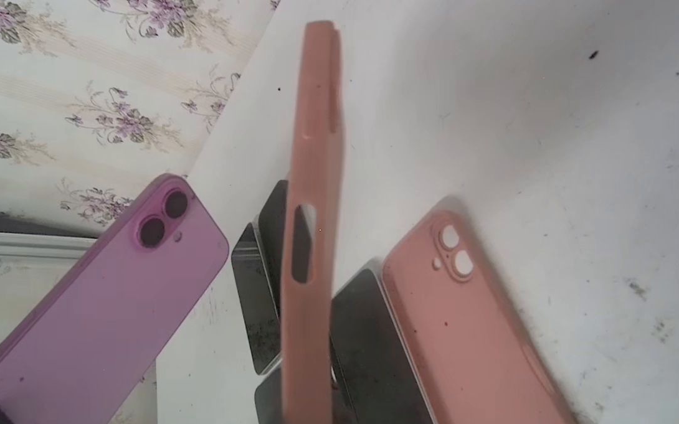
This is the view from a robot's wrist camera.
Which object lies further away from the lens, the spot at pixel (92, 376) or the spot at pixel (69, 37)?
spot at pixel (69, 37)
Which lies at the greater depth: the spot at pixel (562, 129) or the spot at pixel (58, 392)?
spot at pixel (562, 129)
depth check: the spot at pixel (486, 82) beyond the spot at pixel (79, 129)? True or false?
false
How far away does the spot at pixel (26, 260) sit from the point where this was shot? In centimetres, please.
77.2
